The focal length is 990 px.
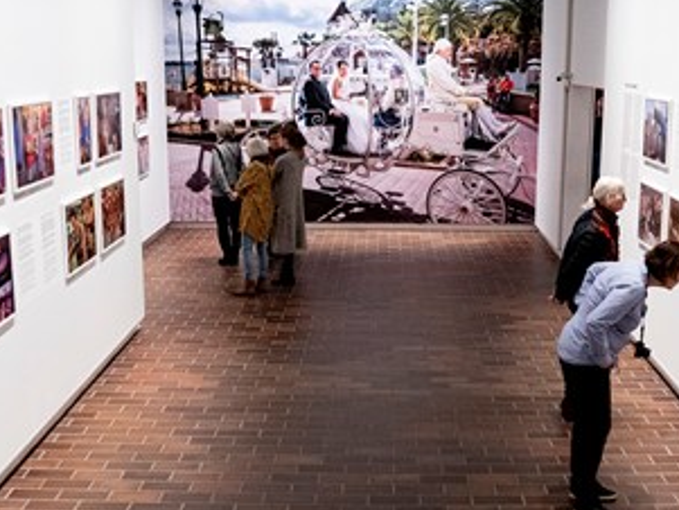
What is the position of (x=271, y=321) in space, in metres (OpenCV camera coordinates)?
(-0.75, 0.74, 10.99)

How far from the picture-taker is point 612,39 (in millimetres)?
10912

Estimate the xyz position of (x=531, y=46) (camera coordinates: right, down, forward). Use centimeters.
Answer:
(320, -348, 1649)

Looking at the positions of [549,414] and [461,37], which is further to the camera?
[461,37]

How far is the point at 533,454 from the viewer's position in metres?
7.29

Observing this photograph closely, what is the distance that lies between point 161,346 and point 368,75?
815 cm

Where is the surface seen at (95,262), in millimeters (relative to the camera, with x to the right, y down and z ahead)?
(-2177, 71, 8851)

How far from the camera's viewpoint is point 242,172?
1215cm

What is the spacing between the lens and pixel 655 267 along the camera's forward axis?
18.4 feet

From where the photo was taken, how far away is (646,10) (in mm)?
9522

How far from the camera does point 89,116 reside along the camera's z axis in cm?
857

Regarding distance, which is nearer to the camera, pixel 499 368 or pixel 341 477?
pixel 341 477

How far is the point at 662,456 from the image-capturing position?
7212mm

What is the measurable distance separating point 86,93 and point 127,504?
3.74m

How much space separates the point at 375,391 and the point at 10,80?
3.98 m

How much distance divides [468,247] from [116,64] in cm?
749

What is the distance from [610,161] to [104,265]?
554cm

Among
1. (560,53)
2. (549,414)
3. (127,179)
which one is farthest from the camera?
(560,53)

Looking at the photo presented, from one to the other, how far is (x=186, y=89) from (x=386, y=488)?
37.5 feet

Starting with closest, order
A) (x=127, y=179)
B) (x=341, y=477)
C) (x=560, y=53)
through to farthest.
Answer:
(x=341, y=477), (x=127, y=179), (x=560, y=53)

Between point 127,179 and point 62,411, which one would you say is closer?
point 62,411

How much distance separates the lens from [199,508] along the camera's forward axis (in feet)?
21.0

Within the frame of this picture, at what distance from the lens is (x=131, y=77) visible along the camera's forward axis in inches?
398
